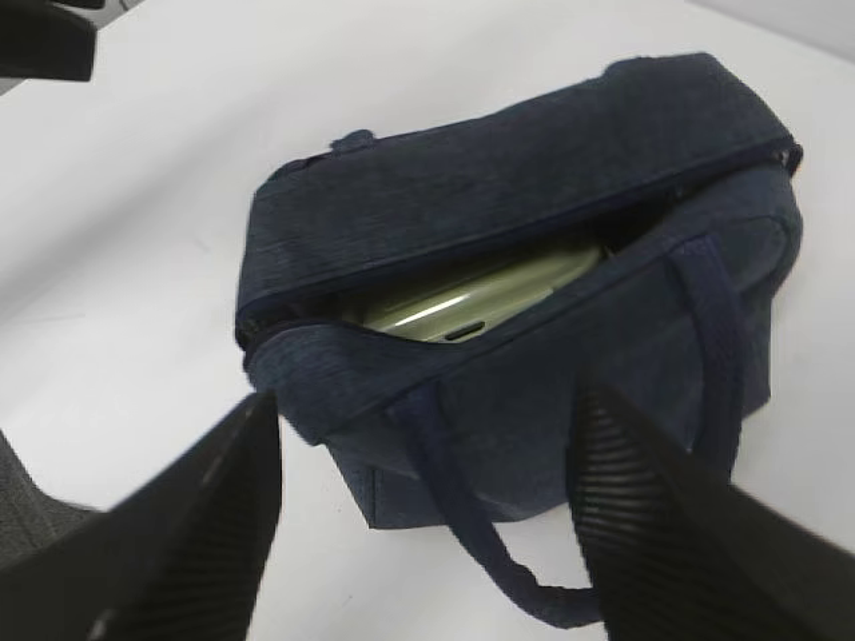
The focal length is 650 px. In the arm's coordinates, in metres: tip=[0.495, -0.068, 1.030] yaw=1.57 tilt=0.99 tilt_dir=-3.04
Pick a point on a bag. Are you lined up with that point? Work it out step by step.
Bag: at (657, 156)
Spot straight below the gripper: (488, 606)
Gap right in the image ≈ 0.080 m
Gap up in the image ≈ 0.131 m
Image right, in the arm's axes = (cos(yaw), sin(yaw)) = (cos(1.57), sin(1.57)) = (0.001, 1.000)
Image up, in the arm's axes = (-sin(yaw), cos(yaw)) = (-1.000, 0.001)
Move = gap right * image right + gap up * image up = 0.080 * (0.001, 1.000) + 0.131 * (-1.000, 0.001) = (-0.131, 0.080) m
New position = tip + move = (0.495, -0.068) + (-0.131, 0.080) = (0.364, 0.012) m
Length of the move = sqrt((-0.131)^2 + 0.080^2) = 0.153 m
Lined up (within 0.02 m)? 0.153 >= 0.02, so no
